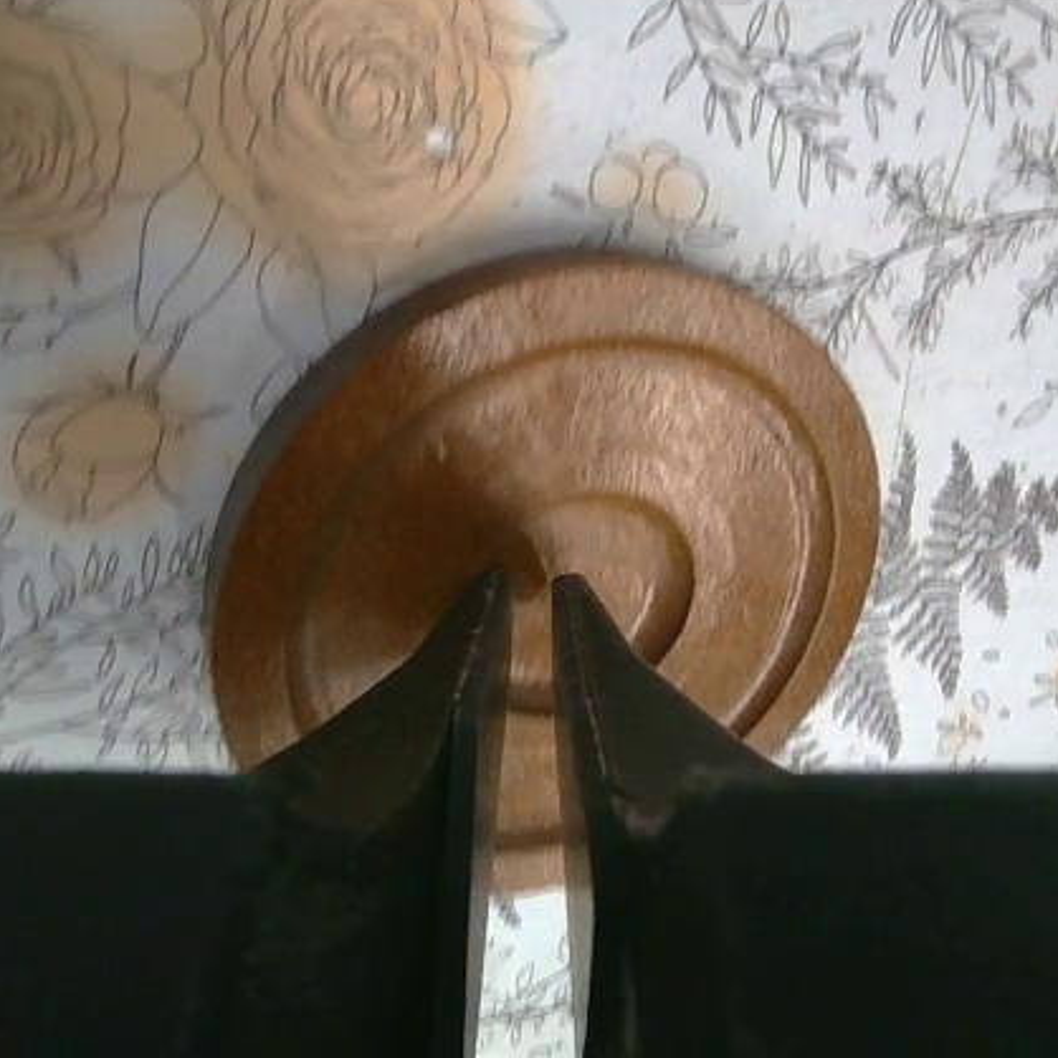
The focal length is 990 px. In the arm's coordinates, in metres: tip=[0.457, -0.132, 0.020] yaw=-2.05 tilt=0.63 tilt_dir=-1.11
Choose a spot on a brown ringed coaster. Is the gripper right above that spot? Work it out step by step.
Brown ringed coaster: pixel (570, 426)
Where the gripper would land: (526, 587)
Gap right in the picture ≈ 0.007 m
Gap up in the picture ≈ 0.025 m
Picture right, in the arm's axes = (cos(yaw), sin(yaw)) = (cos(-2.05), sin(-2.05)) = (-0.461, -0.887)
Picture up, in the arm's axes = (-sin(yaw), cos(yaw)) = (0.887, -0.461)
Move = gap right × picture right + gap up × picture up = 0.007 × (-0.461, -0.887) + 0.025 × (0.887, -0.461) = (0.019, -0.018) m
New position = tip + move = (0.457, -0.132) + (0.019, -0.018) = (0.476, -0.150) m
Distance to move = √(0.019² + (-0.018)²) = 0.026 m
Lined up (within 0.02 m)? 0.026 ≥ 0.02, so no
